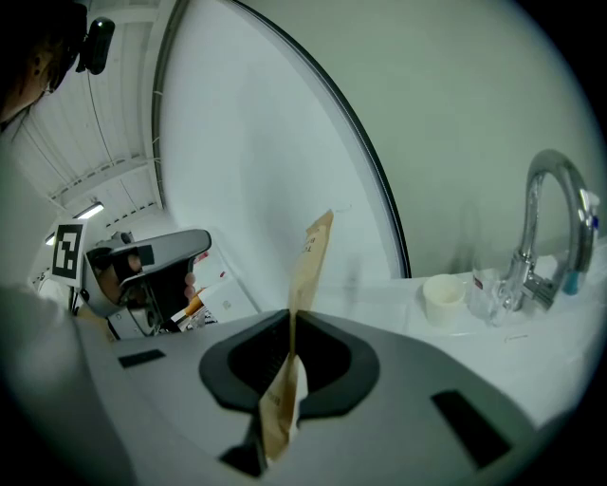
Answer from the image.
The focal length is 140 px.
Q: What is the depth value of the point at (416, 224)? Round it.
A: approximately 0.33 meters
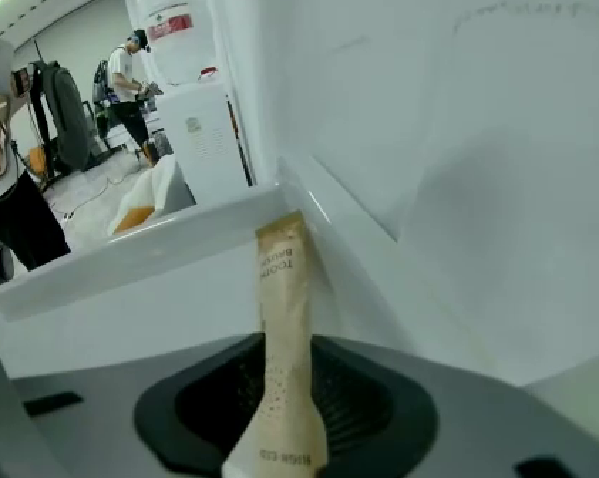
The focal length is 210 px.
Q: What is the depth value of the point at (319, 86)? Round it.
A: approximately 0.14 meters
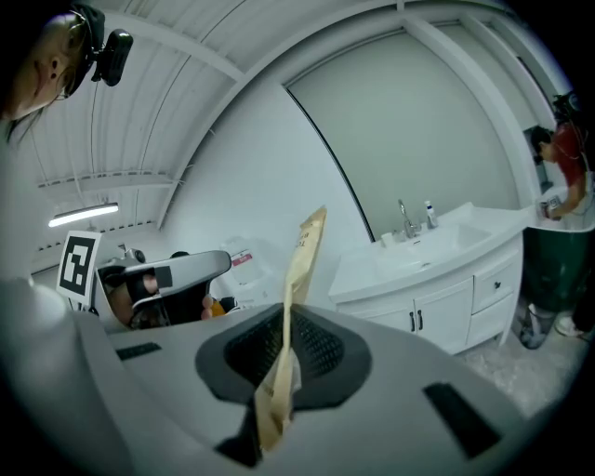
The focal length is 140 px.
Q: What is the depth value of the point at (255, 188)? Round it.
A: approximately 1.11 meters
